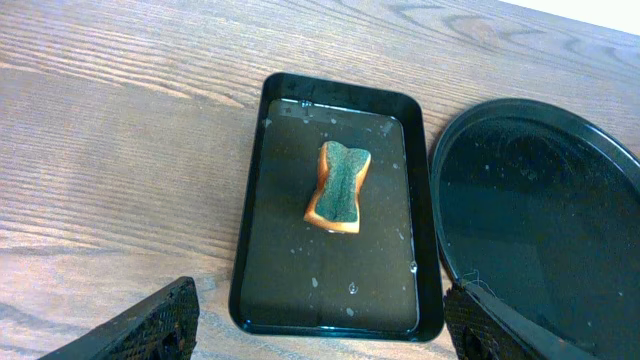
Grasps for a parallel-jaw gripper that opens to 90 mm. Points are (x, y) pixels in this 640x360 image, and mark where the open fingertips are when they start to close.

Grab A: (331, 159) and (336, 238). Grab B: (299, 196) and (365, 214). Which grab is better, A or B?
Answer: B

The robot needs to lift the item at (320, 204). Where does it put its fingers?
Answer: [[306, 183], [363, 198]]

